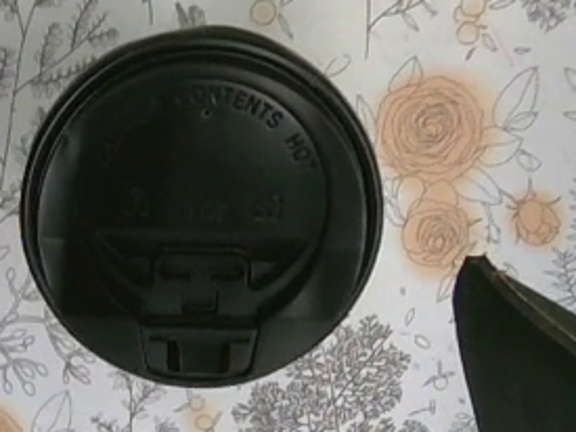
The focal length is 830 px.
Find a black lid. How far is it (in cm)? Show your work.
Position in the image: (200, 202)
Opposite edges: (19, 207), (382, 207)
Apparent size = 382 - 19 = 363 px
True size: about 8.5 cm
Depth = focal length * true size / apparent size = 830 * 8.5 / 363 = 19.4 cm
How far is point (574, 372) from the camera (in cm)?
9.9
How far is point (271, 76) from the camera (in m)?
0.19
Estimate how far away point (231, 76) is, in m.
0.18
